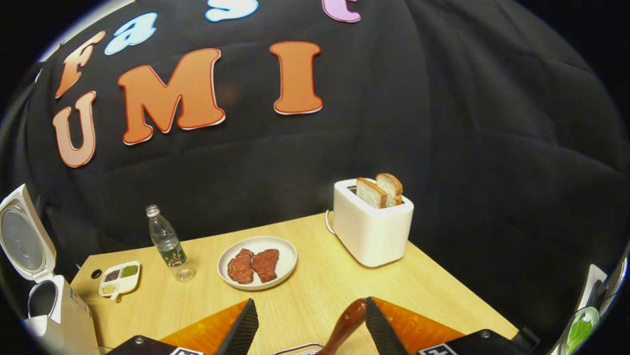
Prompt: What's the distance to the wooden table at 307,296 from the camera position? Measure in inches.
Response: 15.3 inches

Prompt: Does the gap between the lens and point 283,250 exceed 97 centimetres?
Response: No

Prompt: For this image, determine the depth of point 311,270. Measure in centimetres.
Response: 47.4 centimetres

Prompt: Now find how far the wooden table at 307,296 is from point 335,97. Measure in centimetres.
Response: 69.1 centimetres

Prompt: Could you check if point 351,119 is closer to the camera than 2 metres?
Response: Yes

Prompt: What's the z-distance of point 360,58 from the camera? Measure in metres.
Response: 0.705 metres

